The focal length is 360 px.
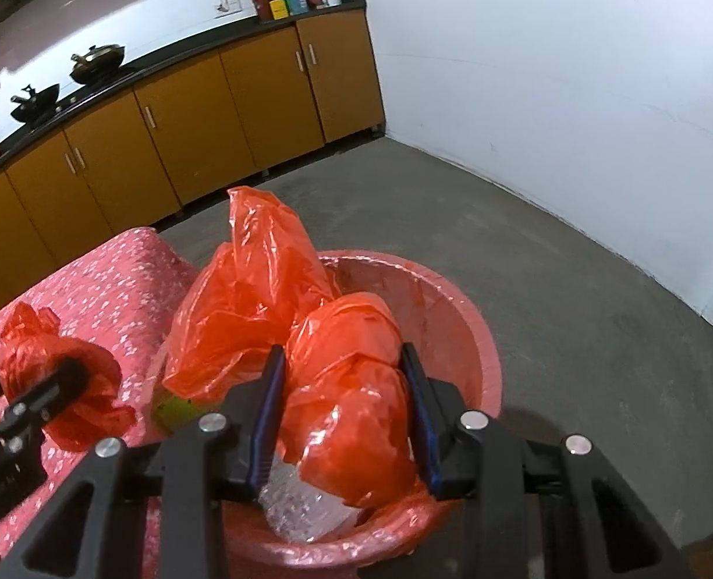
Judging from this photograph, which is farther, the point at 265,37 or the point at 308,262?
the point at 265,37

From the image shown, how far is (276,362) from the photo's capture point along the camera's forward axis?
3.93 inches

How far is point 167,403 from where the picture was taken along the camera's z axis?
240mm

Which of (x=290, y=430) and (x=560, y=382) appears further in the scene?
(x=560, y=382)

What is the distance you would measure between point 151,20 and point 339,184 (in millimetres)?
1499

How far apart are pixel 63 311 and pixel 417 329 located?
1.502 ft

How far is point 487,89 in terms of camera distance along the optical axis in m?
1.080

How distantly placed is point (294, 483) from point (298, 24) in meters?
1.753

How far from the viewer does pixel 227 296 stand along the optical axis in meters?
0.116

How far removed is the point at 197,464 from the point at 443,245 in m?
1.123

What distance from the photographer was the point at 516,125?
1060 mm

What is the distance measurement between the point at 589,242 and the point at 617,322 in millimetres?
340

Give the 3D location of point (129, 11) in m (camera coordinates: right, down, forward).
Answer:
(-1.263, -1.534, 1.221)

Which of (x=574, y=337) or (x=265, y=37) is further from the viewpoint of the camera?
(x=265, y=37)

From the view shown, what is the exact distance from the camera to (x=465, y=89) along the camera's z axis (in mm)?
1180

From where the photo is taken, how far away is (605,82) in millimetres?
665

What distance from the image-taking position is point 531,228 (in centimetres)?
109.4

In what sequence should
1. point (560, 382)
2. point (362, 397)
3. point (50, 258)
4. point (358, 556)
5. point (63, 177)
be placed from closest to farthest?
point (362, 397) < point (358, 556) < point (560, 382) < point (63, 177) < point (50, 258)

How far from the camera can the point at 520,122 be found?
1.033 meters

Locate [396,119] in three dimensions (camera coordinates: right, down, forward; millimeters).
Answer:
(215, -890, 1724)

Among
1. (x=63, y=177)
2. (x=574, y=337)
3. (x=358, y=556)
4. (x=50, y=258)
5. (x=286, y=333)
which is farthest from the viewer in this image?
(x=50, y=258)

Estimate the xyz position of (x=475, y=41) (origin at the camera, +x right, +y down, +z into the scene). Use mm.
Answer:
(429, -862, 982)
